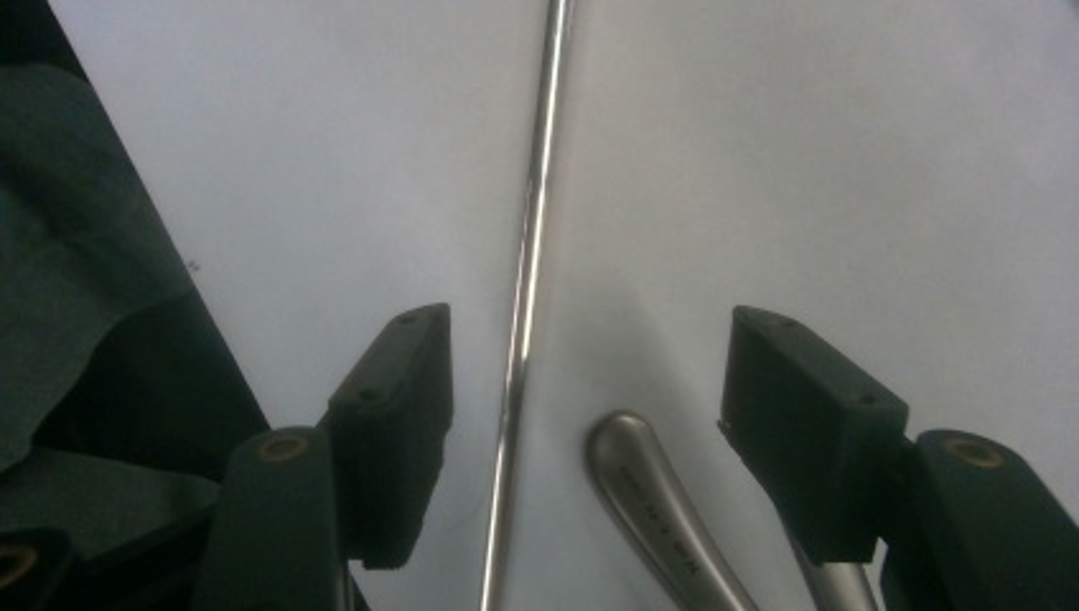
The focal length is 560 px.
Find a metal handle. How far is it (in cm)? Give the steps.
Pixel: (650, 507)
Edges: (631, 541), (691, 507)
Span in the image = √((691 - 631)² + (541 - 507)²) = 69 px
True span ≈ 1.6 cm
Depth = focal length · true span / span in the image = 560 · 1.6 / 69 = 13.0 cm
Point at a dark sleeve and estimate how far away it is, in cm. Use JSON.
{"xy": [77, 316], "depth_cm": 17.2}
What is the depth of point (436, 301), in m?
0.137
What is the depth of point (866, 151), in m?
0.135
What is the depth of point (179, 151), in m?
0.140
